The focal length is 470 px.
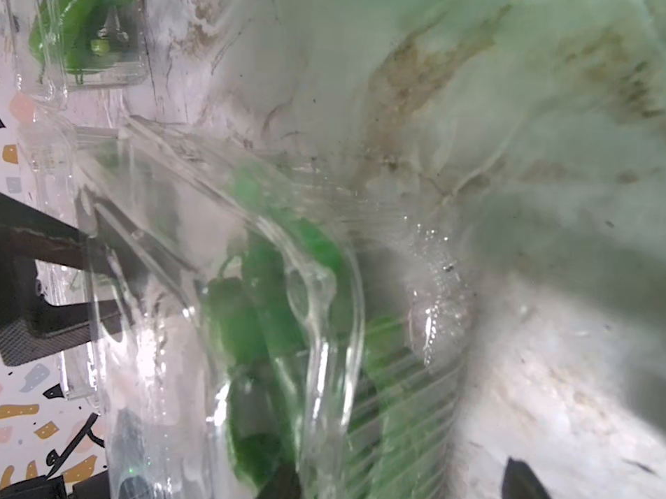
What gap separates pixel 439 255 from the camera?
0.441 ft

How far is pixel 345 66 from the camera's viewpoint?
159mm

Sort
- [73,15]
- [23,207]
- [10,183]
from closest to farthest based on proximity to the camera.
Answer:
1. [23,207]
2. [73,15]
3. [10,183]

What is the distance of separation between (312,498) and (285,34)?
152 mm

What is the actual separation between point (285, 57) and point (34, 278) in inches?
4.80

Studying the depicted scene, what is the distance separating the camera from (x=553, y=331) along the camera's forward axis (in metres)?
0.108

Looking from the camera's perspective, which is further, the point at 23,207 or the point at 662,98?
the point at 23,207

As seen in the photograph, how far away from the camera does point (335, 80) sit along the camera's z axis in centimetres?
16.5

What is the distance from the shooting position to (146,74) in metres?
0.351

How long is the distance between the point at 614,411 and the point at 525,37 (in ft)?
0.267

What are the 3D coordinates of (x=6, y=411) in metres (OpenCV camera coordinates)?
(-0.469, 0.219, 0.789)

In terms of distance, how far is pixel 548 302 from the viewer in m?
0.107

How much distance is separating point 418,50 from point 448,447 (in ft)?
0.369

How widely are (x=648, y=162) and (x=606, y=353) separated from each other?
0.040m

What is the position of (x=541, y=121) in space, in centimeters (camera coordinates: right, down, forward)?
(4.8, -2.8, 10.1)

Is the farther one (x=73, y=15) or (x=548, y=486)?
(x=73, y=15)

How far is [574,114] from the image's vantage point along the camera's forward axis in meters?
0.094

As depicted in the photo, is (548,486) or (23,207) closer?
(548,486)

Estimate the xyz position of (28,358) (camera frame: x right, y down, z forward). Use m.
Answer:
(-0.115, 0.038, 0.205)

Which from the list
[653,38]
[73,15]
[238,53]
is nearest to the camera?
[653,38]

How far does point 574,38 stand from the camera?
9.1 centimetres

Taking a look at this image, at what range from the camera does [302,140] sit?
190 mm

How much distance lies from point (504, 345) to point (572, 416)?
0.023 metres
